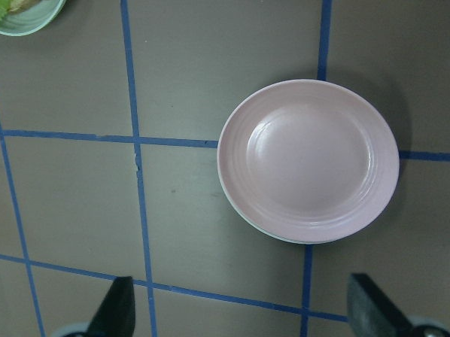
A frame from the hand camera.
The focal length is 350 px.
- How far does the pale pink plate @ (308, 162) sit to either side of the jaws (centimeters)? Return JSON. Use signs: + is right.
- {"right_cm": 10.4}
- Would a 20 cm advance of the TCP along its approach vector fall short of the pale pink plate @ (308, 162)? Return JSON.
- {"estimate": true}
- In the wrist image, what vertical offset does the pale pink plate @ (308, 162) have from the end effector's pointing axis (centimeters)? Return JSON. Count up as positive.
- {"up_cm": 2.2}
